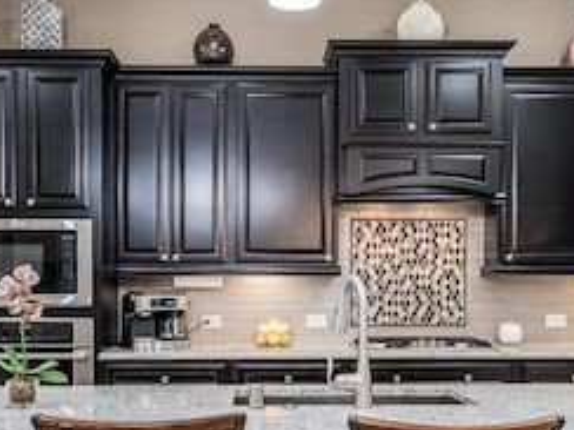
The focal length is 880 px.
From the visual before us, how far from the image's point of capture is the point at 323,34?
5.43 meters

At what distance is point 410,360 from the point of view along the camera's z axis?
4.55m

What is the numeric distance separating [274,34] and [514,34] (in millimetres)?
1442

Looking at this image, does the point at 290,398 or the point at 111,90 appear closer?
the point at 290,398

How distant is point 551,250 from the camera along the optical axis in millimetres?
4990

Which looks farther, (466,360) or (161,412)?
(466,360)

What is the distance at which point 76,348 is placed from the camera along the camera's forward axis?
174 inches

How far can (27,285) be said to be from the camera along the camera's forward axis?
2659mm

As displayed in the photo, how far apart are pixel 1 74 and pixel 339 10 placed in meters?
2.04

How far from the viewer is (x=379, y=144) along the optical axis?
4.86 metres

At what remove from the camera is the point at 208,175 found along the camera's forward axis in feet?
16.0

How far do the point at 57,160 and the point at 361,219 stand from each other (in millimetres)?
1785

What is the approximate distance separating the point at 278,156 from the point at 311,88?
0.41 m

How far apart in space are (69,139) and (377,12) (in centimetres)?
204

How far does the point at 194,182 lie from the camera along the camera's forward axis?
4868 mm

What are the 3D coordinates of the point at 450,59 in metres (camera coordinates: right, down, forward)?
(0.88, -0.83, 4.91)

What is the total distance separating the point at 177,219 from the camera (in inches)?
191

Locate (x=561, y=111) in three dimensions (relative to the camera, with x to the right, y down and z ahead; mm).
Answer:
(1528, -566, 5047)

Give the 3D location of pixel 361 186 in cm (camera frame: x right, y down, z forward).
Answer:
(40, -15, 484)

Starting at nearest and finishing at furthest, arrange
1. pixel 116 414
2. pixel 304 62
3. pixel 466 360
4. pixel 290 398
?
pixel 116 414
pixel 290 398
pixel 466 360
pixel 304 62

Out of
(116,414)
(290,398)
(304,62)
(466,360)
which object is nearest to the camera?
(116,414)

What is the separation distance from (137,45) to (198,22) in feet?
1.28
